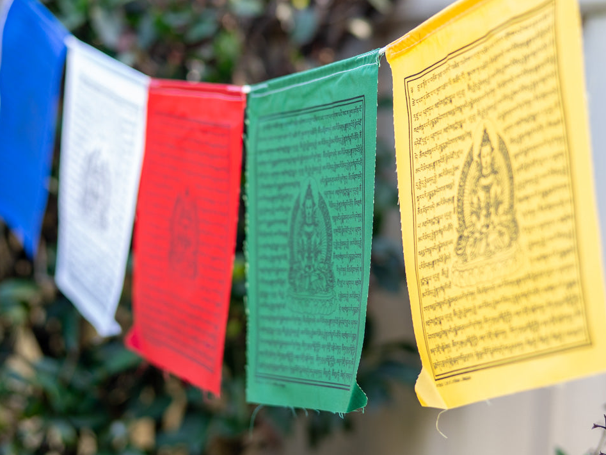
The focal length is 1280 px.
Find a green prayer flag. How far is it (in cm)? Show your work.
Location: (310, 231)
Endpoints: (301, 404), (318, 68)
Apparent size = sqrt((318 - 301)**2 + (404 - 68)**2) = 336 px
True size ~ 20.1 cm
Depth = focal length * true size / apparent size = 1280 * 20.1 / 336 = 76.6 cm
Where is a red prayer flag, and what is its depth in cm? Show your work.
Location: (187, 227)
Endpoints: (178, 375), (194, 84)
Apparent size = sqrt((194 - 178)**2 + (375 - 84)**2) = 291 px
True size ~ 20.2 cm
Depth = focal length * true size / apparent size = 1280 * 20.2 / 291 = 88.9 cm
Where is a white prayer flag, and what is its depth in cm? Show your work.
Location: (99, 181)
Endpoints: (97, 330), (103, 54)
Apparent size = sqrt((103 - 97)**2 + (330 - 54)**2) = 276 px
True size ~ 21.8 cm
Depth = focal length * true size / apparent size = 1280 * 21.8 / 276 = 101.1 cm
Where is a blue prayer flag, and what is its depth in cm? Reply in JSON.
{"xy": [11, 119], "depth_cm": 117.6}
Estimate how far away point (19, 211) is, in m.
1.153
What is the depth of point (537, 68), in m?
0.663
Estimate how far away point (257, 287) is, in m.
0.816
